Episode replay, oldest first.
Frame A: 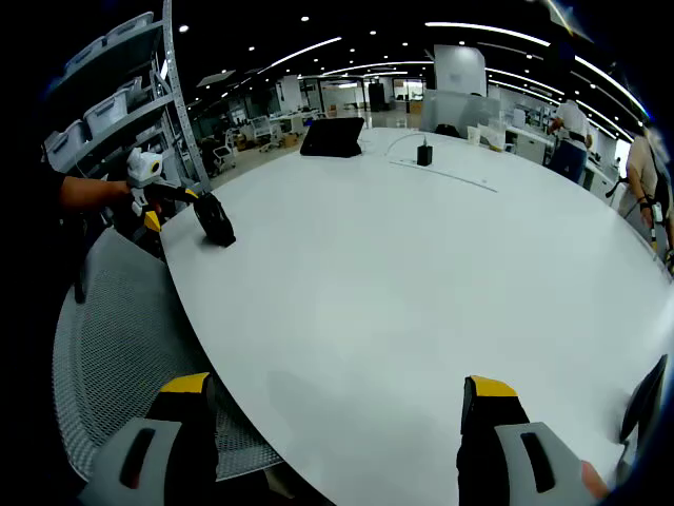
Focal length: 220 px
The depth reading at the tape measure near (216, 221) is 342 millimeters.
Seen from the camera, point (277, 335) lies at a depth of 217 millimeters.
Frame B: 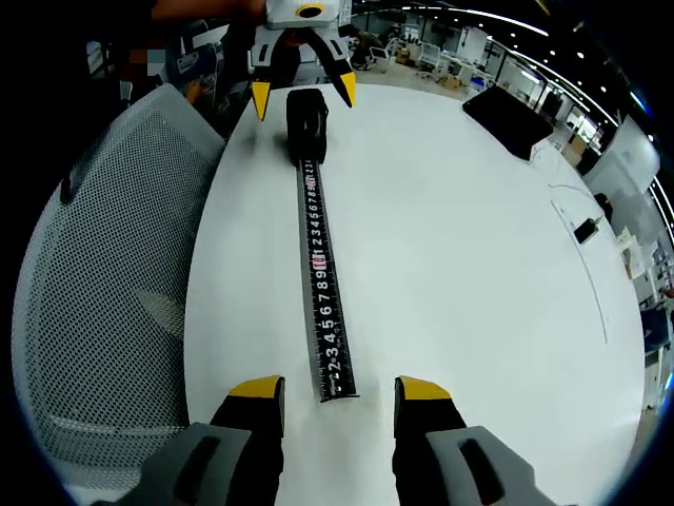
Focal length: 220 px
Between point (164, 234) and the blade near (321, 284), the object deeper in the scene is point (164, 234).
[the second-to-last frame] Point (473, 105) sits 798 millimeters from the camera.
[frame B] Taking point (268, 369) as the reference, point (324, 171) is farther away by 97 millimeters.
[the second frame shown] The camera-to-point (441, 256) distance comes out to 195 millimeters.
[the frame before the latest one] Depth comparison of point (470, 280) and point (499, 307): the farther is point (470, 280).
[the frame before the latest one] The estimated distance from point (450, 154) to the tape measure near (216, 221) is 637 millimeters.
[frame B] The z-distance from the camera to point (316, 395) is 141 millimeters.
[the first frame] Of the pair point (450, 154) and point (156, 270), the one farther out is point (450, 154).
